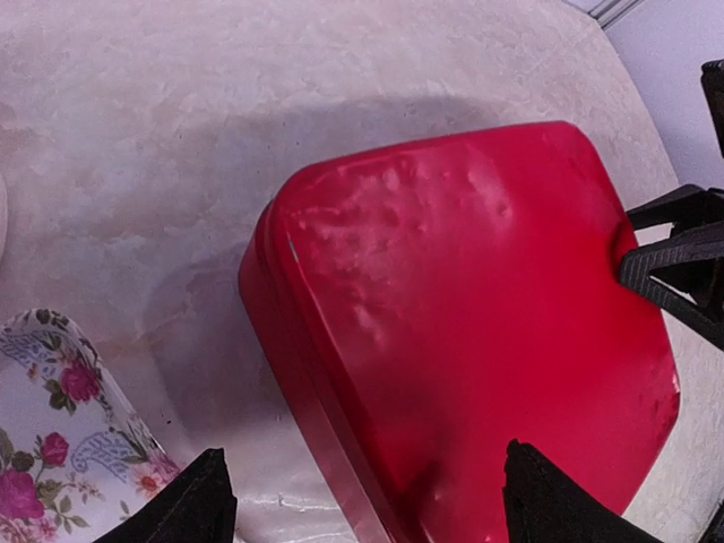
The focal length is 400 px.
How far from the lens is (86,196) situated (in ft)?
0.475

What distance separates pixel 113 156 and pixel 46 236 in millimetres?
48

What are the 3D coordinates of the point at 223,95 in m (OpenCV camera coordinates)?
(-0.071, -0.090, 0.182)

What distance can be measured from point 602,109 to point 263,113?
355 millimetres

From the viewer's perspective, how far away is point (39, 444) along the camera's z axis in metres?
0.110

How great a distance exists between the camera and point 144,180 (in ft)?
0.516

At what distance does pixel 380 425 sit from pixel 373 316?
30mm

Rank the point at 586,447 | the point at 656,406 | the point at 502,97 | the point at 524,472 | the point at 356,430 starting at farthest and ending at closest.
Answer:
the point at 502,97, the point at 656,406, the point at 586,447, the point at 356,430, the point at 524,472

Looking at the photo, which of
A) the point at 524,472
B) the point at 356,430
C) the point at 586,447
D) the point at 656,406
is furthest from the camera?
the point at 656,406

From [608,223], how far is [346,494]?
173 millimetres

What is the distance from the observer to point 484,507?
0.108 m

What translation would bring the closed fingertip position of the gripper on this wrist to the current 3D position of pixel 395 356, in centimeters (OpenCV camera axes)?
(0.8, -2.7, 1.6)

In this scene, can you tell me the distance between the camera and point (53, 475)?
0.109 meters

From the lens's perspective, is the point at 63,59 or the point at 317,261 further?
the point at 63,59

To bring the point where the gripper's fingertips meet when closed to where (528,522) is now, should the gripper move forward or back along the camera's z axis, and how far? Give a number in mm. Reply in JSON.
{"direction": "back", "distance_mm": 18}

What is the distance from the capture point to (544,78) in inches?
12.18

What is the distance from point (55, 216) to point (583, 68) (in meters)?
0.482

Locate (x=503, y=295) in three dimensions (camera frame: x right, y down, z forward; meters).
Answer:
(0.049, 0.008, 0.132)

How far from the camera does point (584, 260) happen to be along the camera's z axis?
157mm

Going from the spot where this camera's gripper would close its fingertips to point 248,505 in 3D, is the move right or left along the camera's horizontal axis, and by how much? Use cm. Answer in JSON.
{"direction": "left", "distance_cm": 4.9}

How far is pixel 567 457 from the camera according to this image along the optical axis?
5.05 inches

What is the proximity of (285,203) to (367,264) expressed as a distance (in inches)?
1.13

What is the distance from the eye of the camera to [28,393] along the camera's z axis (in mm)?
114

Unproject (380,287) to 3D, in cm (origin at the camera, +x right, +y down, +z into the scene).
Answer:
(0.5, 0.4, 11.3)

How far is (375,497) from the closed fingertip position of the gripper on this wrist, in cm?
1.8

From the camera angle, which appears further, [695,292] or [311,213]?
[695,292]

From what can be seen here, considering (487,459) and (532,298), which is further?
(532,298)
